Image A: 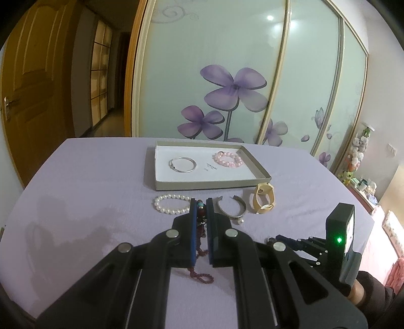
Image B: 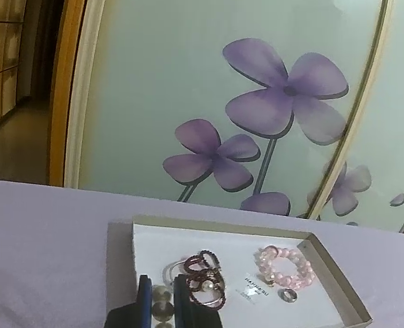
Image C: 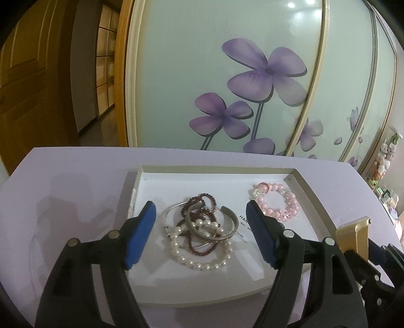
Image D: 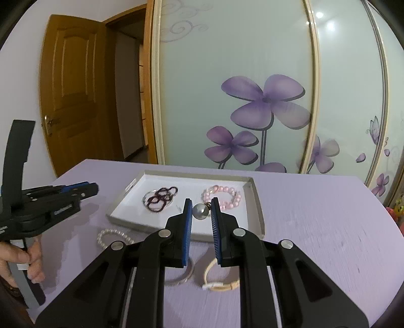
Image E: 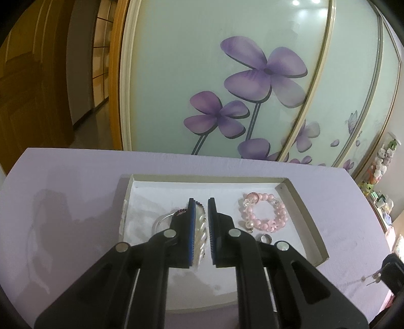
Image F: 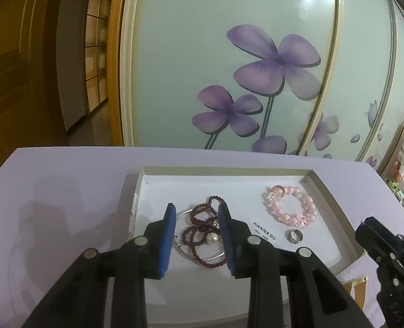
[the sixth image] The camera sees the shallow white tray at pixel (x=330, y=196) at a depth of 0.227 metres.
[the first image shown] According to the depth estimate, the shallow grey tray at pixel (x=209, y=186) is 0.341 metres from the camera.
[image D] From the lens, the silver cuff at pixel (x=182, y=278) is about 0.177 metres away.
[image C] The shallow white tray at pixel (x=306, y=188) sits 0.244 metres from the camera.
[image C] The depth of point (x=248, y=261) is 0.153 metres.
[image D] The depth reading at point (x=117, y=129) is 1.745 metres.
